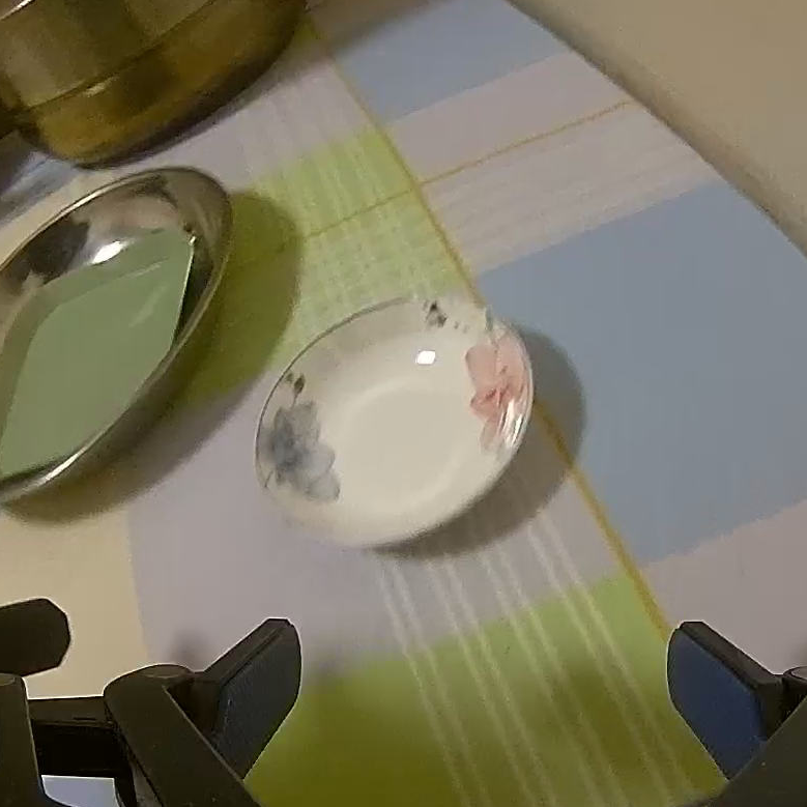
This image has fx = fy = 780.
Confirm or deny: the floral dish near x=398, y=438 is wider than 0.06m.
Yes.
